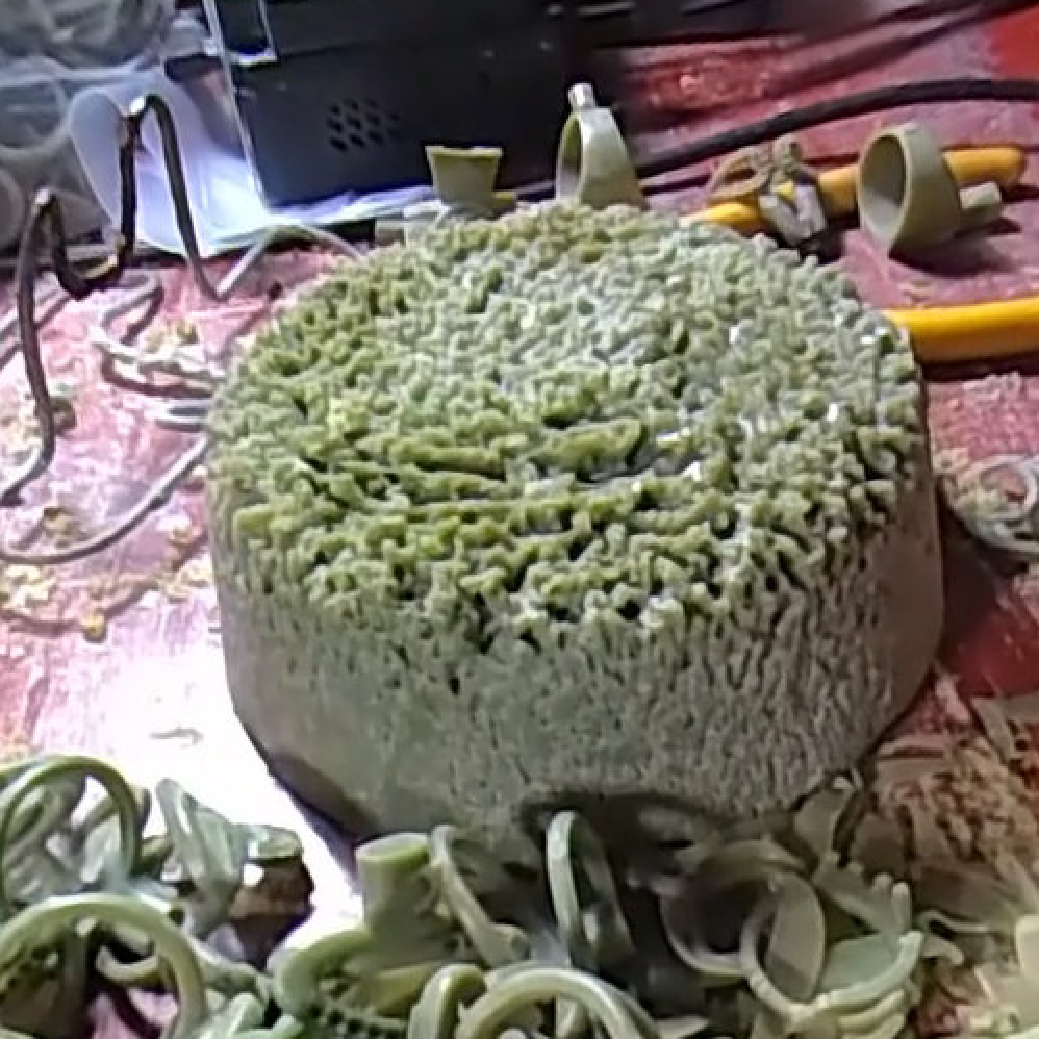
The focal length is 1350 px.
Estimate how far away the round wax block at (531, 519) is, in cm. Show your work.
Edge pixels: (209, 519), (940, 519)
Real size ≈ 10.8 cm
Size in pixels = 940 − 209 = 731 px
Depth = focal length × real size / size in pixels = 1350 × 10.8 / 731 = 19.9 cm
